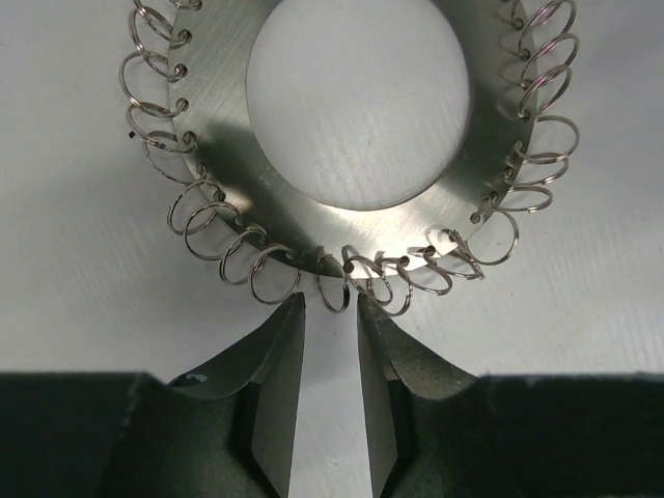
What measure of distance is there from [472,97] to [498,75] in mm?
13

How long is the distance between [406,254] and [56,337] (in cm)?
13.5

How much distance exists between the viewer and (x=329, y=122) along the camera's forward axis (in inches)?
5.94

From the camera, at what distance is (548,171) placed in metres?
0.17

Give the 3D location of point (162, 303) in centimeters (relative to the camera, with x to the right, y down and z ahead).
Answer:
(-6.4, 1.8, 15.2)

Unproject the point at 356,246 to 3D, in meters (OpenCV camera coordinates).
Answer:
(0.009, -0.004, 0.159)

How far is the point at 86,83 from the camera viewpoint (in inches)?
5.40

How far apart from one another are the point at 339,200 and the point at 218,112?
0.177 ft

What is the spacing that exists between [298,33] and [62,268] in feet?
0.39

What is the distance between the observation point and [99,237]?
0.476 feet

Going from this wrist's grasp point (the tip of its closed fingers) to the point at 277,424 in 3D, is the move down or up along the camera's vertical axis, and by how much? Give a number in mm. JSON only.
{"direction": "down", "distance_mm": 18}

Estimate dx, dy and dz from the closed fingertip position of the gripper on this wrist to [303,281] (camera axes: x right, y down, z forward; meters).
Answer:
(-0.010, -0.007, 0.009)

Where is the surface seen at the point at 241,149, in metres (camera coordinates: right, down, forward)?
(-0.034, -0.038, 0.147)

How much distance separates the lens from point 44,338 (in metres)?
0.15

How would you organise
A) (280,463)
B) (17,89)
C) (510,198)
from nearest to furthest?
1. (280,463)
2. (17,89)
3. (510,198)

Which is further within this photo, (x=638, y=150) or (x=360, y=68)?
(x=638, y=150)

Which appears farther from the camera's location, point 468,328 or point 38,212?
point 468,328

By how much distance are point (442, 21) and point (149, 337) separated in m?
0.16

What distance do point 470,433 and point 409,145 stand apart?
13.4 centimetres

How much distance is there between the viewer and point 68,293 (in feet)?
0.48

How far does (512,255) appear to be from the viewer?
0.17 meters

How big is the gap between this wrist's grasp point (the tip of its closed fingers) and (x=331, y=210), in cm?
3.5

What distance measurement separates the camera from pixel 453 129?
0.16 m

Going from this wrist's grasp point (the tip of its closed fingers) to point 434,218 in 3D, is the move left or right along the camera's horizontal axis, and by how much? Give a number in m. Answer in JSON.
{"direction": "right", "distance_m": 0.041}

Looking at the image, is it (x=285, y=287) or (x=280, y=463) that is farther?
(x=285, y=287)

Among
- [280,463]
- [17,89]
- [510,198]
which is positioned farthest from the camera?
[510,198]

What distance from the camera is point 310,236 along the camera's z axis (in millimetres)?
156
